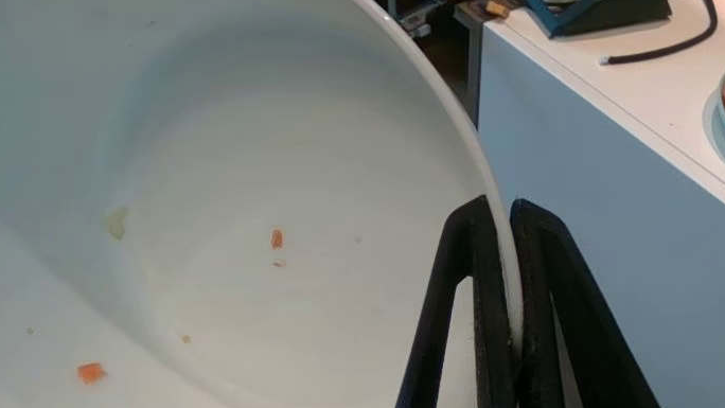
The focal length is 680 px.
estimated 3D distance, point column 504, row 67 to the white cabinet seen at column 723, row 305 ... 32.1cm
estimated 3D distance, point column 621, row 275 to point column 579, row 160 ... 12.6cm
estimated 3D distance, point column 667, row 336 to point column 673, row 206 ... 15.4cm
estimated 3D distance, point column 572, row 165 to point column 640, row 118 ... 9.6cm
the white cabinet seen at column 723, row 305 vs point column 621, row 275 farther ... point column 621, row 275
